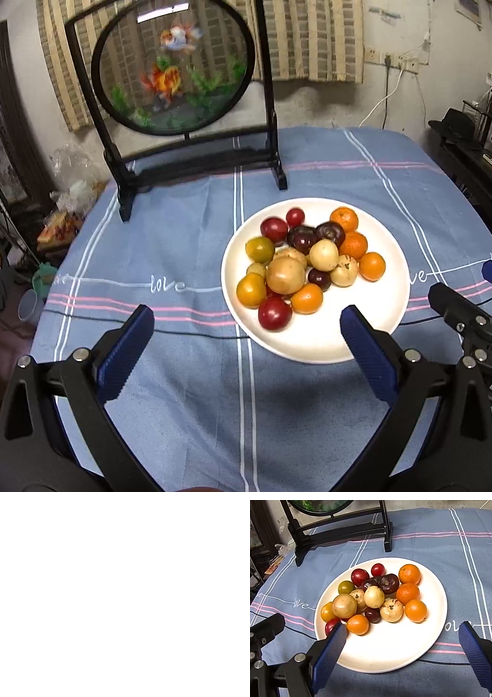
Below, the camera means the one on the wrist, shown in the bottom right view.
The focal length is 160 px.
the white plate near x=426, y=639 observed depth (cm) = 23.8
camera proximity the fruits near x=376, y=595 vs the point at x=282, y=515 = fruits near x=376, y=595
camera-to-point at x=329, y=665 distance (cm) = 8.8
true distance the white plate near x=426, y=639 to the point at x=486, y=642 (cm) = 17.0
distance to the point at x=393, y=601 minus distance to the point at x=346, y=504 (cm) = -14.1
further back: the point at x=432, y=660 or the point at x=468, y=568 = point at x=468, y=568
